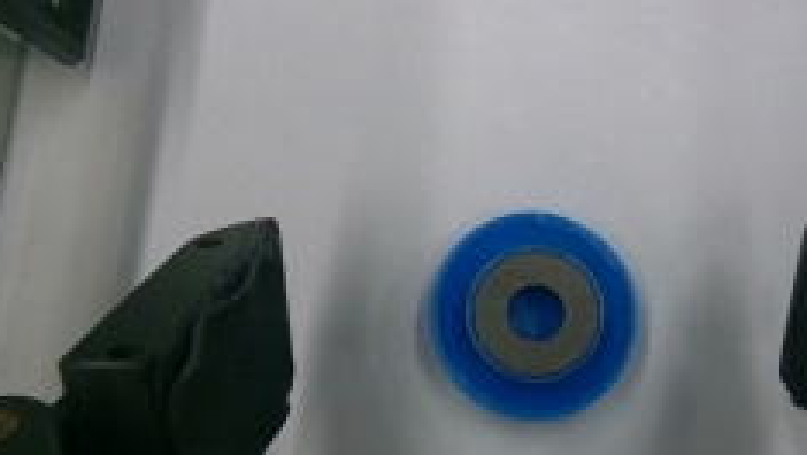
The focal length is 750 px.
Jaw opening for the small blue wheel at pixel x=532, y=301, in cm? A rough figure will do.
Answer: 3 centimetres
At what distance from the camera does the small blue wheel at pixel x=532, y=301 appear, in cm? A rough figure will do.
Answer: 11 centimetres
